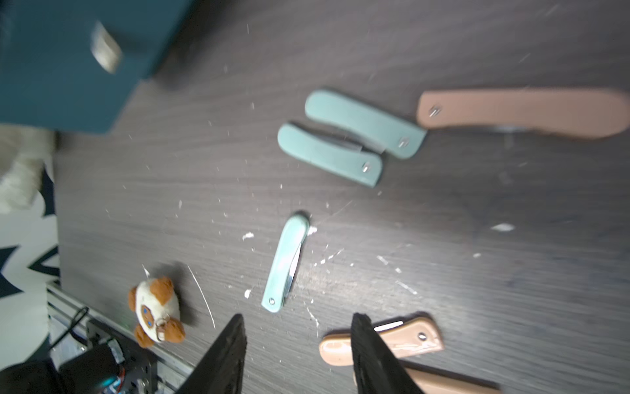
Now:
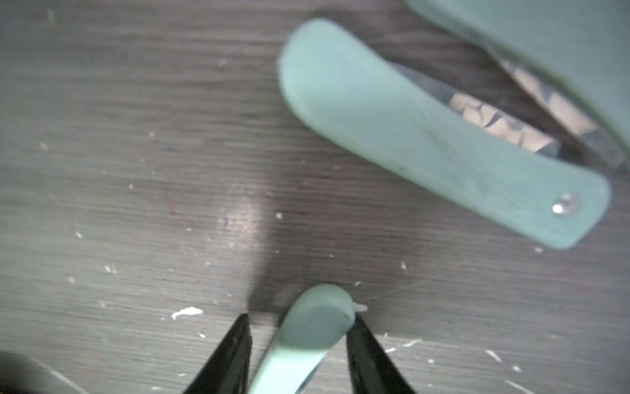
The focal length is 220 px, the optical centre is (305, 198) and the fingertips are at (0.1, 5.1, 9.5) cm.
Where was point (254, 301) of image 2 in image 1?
[272, 227]
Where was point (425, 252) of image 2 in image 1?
[334, 197]
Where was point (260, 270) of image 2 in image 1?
[275, 211]
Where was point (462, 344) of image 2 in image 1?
[363, 251]
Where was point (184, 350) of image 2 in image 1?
[244, 259]
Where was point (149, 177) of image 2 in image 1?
[243, 176]
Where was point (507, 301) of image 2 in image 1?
[375, 222]
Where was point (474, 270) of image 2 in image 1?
[356, 205]
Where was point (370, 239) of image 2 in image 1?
[313, 194]
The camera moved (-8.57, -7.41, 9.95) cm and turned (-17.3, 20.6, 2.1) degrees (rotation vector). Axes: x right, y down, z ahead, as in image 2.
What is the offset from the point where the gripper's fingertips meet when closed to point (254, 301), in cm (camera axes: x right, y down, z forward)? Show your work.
Same point in image 1: (272, 227)
Lens distortion: small
With the camera's turn undone = (272, 227) rotated by (17.3, -20.6, -2.1) degrees = (181, 162)
Parallax in y = 162 - 301 = -139 px
Pixels from centre = 162 - 198 = -36 px
Depth = (focal length × move down - pixels from centre × move ahead) / parallax = (220 × (-7.41) - (-36) × 9.95) / (-139) = (-1630.2 - (-358.2)) / (-139) = -1272 / (-139) = 9.2 cm
Right of the camera ≈ -2.1 cm
Down from the camera ≈ 4.0 cm
Offset = (right, down, depth) - fingertips = (-2.1, 4.0, 9.2) - (0.1, 5.1, 9.5) = (-2.2, -1.1, -0.3) cm
If I closed now, would that point be between the fingertips? maybe
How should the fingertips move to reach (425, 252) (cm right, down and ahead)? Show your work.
Same point in image 1: (334, 197)
Lens distortion: small
With the camera's turn undone = (334, 197) rotated by (17.3, -20.6, -2.1) degrees = (251, 127)
Parallax in x = 251 - 425 = -174 px
Pixels from centre = 251 - 305 = -54 px
Depth = (focal length × move right - pixels from centre × move ahead) / parallax = (220 × (-8.57) - (-54) × 9.95) / (-174) = (-1885.4 - (-537.3)) / (-174) = -1348.1 / (-174) = 7.7 cm
Right of the camera = (x - centre x) × depth / focal length = (425 - 305) × 7.7 / 220 = 4.2 cm
Down from the camera = (y - centre y) × depth / focal length = (252 - 198) × 7.7 / 220 = 1.9 cm
Offset = (right, down, depth) - fingertips = (4.2, 1.9, 7.7) - (0.1, 5.1, 9.5) = (4.1, -3.2, -1.8) cm
If I closed now, would that point be between the fingertips? no
